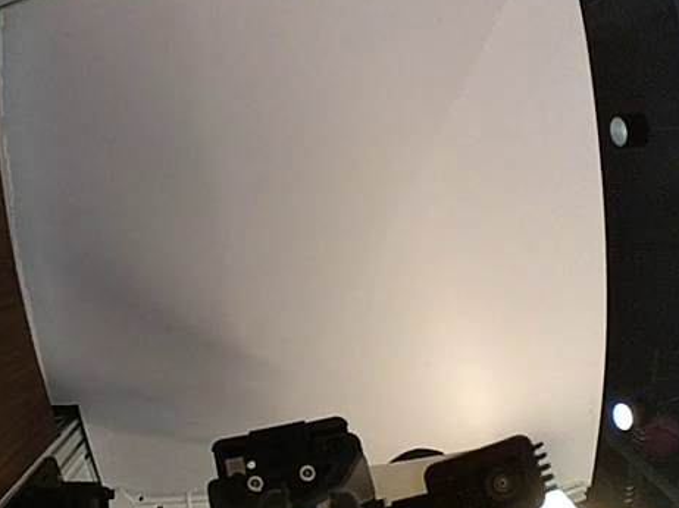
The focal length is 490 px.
the spot at pixel [616, 15] farther than the spot at pixel [432, 172] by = 52.0 inches
distance from the spot at pixel [99, 65] to the spot at pixel [535, 88] = 27.0 inches
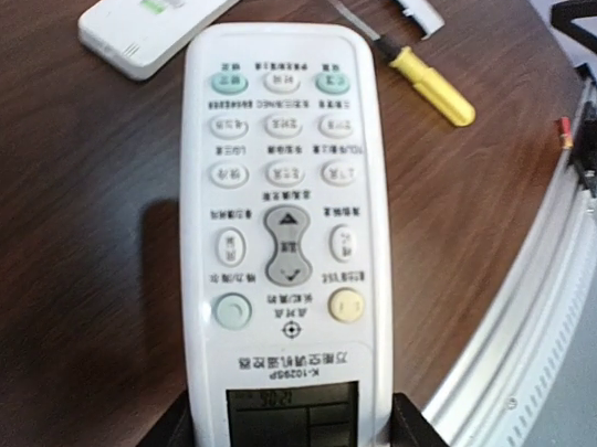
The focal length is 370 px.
the spot at pixel [453, 270] farther than the spot at pixel [315, 241] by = 6.5 inches
distance from the spot at pixel [197, 99] to the spot at pixel [456, 40] = 13.0 inches
